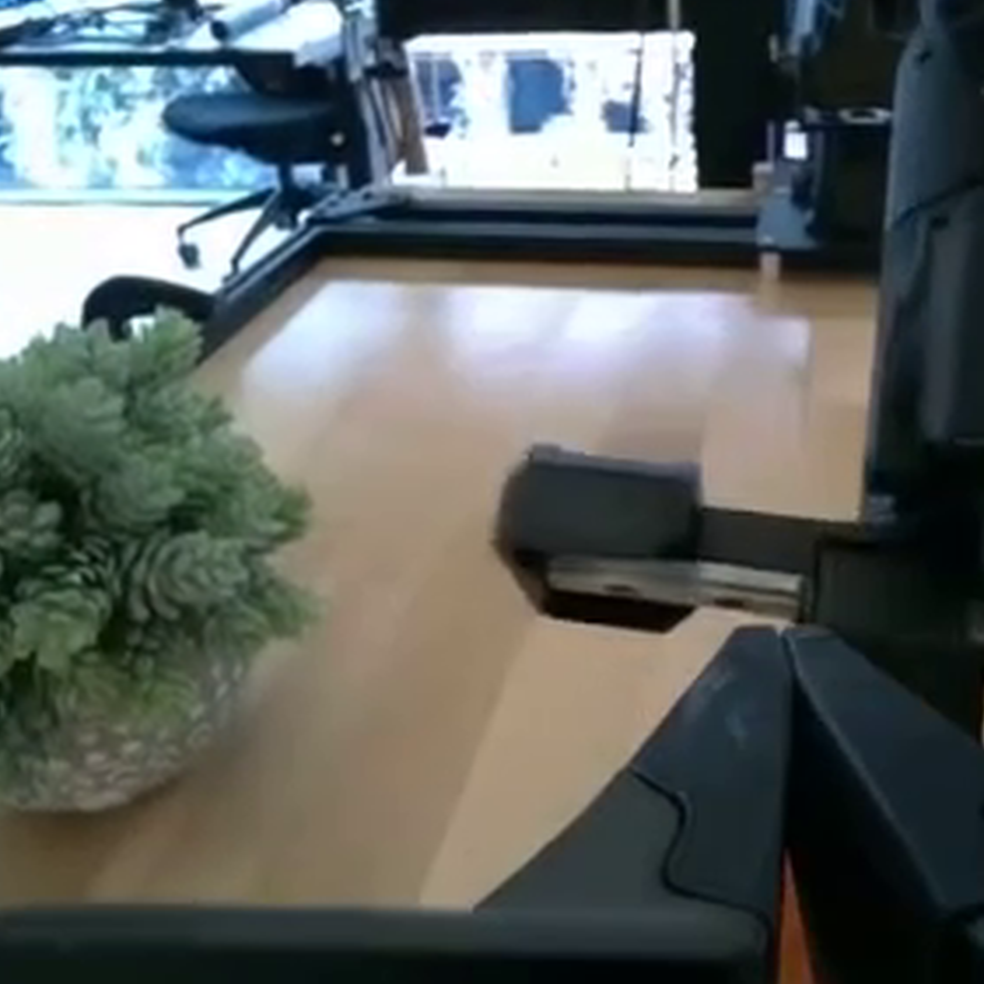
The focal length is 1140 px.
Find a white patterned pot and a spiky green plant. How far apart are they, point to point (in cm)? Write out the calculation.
White patterned pot: pixel (106, 761), depth ~ 31.8 cm
Spiky green plant: pixel (5, 576), depth ~ 27.6 cm
Difference in the image plane ~ 5.6 cm
Depth difference = 31.8 - 27.6 = 4.2 cm
Total distance = sqrt(difference in the image plane**2 + depth difference**2) = sqrt(5.6**2 + 4.2**2) = 7.0 cm
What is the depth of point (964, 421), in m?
0.15
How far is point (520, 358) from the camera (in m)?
0.62
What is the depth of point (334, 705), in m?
0.38
